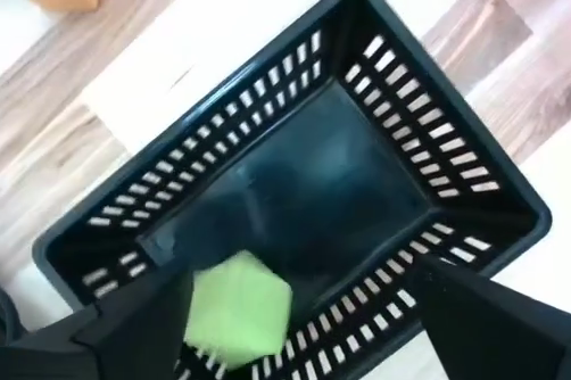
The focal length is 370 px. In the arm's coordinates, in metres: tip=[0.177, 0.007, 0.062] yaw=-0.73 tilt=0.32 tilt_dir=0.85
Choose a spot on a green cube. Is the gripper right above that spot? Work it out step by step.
Green cube: at (239, 307)
Going straight down, the gripper lands at: (289, 243)
Error right in the picture ≈ -0.021 m
Error up in the picture ≈ -0.019 m
Picture right, in the arm's axes = (cos(yaw), sin(yaw)) = (cos(-0.73), sin(-0.73)) = (0.745, -0.667)
Picture up, in the arm's axes = (-sin(yaw), cos(yaw)) = (0.667, 0.745)
Move = error right × picture right + error up × picture up = -0.021 × (0.745, -0.667) + (-0.019) × (0.667, 0.745) = (-0.028, 0.000) m
Goal = tip + move = (0.177, 0.007) + (-0.028, 0.000) = (0.149, 0.007) m
Distance to move = √((-0.028)² + 0.000²) = 0.028 m
Lined up (within 0.02 m)? 0.028 ≥ 0.02, so no
